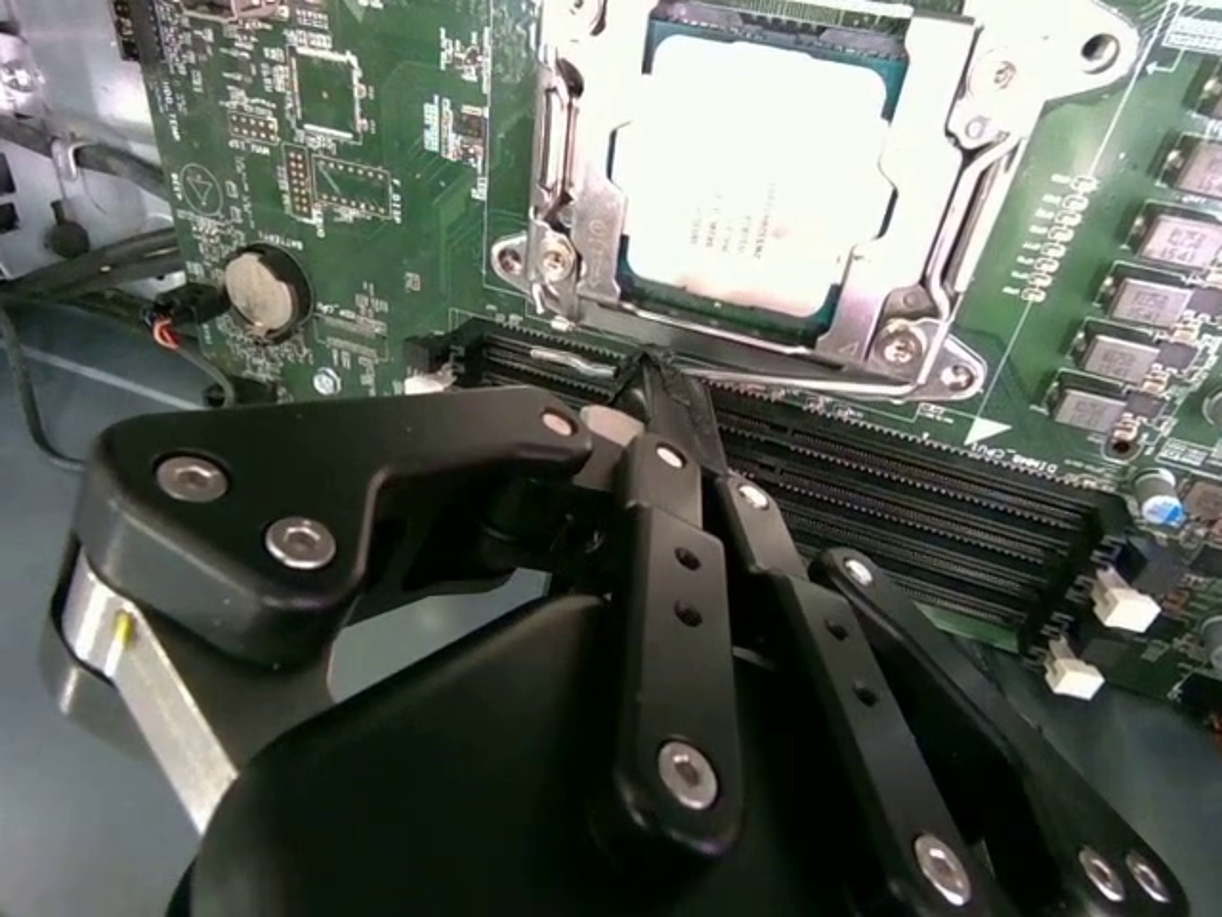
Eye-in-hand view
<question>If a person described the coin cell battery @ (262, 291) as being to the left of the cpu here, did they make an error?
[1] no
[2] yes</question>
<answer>1</answer>
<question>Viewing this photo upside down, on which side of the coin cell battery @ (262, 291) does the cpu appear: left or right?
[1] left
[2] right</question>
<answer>1</answer>
